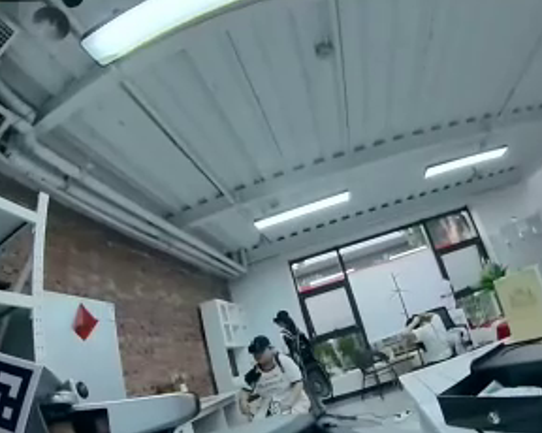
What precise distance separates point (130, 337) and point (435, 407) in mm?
2770

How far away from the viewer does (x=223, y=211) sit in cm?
350.7

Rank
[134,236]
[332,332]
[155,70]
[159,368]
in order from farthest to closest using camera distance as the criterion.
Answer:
[332,332] > [134,236] > [159,368] > [155,70]

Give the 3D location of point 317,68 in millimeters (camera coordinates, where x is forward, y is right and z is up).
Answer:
(2240, 346, 1216)

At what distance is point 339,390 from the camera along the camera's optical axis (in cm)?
389.9

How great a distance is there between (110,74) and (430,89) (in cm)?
276.3

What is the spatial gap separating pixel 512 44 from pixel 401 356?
4.281m

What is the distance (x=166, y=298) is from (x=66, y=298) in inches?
79.45

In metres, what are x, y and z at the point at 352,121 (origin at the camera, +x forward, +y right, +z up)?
(2.866, 0.822, 1.006)

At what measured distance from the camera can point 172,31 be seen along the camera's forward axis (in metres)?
1.576

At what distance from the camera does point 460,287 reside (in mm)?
4045

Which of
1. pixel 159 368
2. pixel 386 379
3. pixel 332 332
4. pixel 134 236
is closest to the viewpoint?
pixel 159 368

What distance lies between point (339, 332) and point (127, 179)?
3.710m

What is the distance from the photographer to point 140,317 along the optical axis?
8.968 ft

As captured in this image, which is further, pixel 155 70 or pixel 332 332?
pixel 332 332

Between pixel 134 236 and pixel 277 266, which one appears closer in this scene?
pixel 134 236

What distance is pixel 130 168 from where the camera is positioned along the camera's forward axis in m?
2.775

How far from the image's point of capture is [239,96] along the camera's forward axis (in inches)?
92.81

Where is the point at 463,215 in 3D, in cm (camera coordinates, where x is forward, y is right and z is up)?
(443.1, 343.1, 12.8)

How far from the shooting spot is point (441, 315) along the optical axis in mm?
3404

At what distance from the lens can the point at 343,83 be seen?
241.6 centimetres

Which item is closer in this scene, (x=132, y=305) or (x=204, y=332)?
(x=132, y=305)

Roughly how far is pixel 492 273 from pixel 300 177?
2.647m
